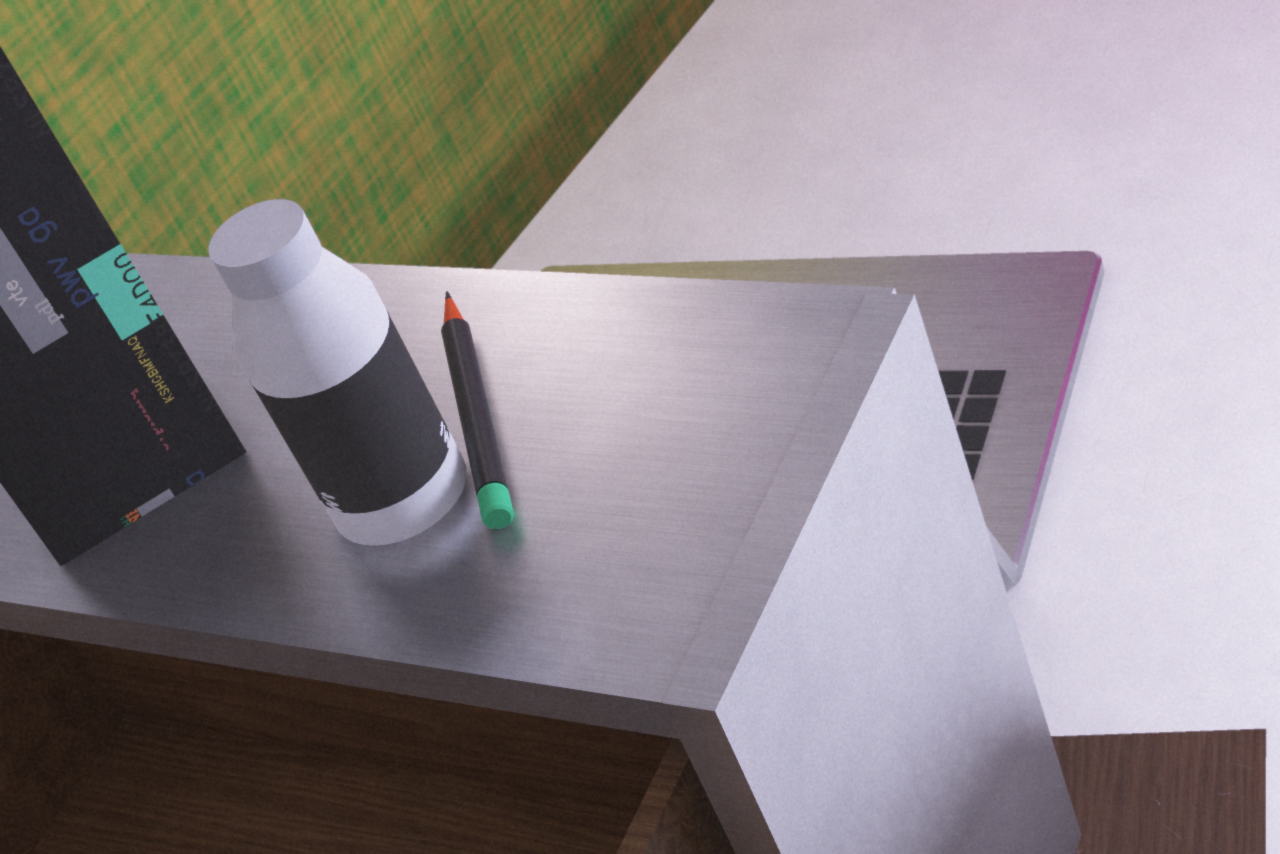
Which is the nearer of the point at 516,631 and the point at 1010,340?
the point at 516,631

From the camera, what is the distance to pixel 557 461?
701 millimetres

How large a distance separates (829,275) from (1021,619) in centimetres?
26.6

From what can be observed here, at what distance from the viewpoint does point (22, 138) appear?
0.662 metres

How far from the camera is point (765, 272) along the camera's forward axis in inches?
47.17

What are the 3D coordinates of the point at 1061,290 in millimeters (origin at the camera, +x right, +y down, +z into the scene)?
(212, -69, 1112)

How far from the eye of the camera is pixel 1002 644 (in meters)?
0.797

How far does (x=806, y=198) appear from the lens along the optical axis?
49.38 inches

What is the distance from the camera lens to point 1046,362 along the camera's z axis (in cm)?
107.8

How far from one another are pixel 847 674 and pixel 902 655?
1.67 inches

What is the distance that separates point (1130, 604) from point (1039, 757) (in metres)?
0.151

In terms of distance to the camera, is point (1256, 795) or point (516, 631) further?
point (1256, 795)

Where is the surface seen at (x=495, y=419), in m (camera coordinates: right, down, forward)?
(-0.047, -0.002, 0.726)

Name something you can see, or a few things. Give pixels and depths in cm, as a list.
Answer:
- bottle (336, 377): 65.4 cm

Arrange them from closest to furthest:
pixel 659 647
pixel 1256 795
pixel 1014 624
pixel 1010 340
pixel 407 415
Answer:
1. pixel 659 647
2. pixel 407 415
3. pixel 1014 624
4. pixel 1256 795
5. pixel 1010 340

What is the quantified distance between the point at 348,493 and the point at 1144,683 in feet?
1.326

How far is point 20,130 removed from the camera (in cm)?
66.1

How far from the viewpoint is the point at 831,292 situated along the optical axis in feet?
2.357
